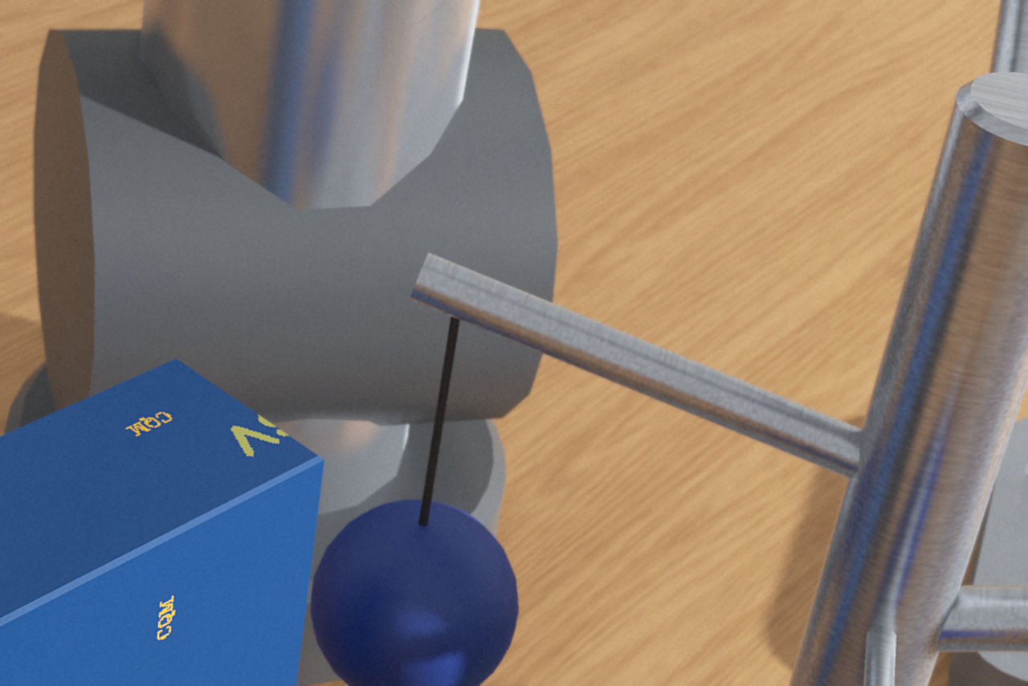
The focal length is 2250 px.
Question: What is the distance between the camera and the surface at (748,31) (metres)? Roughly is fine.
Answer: Maybe 0.94 m.

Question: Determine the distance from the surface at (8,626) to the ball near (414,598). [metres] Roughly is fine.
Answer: ~0.11 m

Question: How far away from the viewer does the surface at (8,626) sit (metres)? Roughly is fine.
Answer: 0.34 m or so.

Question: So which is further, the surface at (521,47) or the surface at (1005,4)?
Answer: Probably the surface at (521,47).

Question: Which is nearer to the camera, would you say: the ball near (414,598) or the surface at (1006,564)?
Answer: the ball near (414,598)

